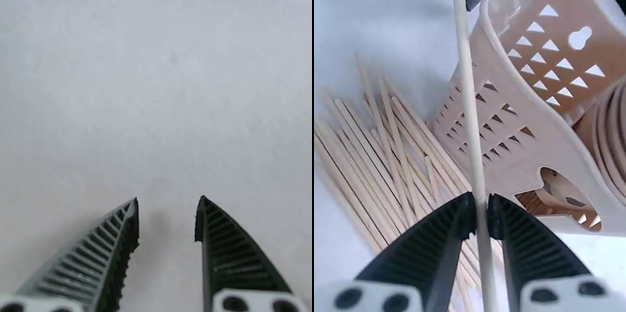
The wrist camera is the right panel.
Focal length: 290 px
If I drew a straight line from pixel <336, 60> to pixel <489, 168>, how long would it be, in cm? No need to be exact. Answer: It comes to 16 cm.
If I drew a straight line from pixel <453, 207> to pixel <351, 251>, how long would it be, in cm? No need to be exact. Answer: It comes to 15 cm.
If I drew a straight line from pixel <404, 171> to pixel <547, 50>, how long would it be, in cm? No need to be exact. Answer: It comes to 15 cm.
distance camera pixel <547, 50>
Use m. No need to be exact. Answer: Looks like 0.21 m.
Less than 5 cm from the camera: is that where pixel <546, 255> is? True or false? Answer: False
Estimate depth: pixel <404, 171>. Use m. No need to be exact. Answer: Around 0.26 m.
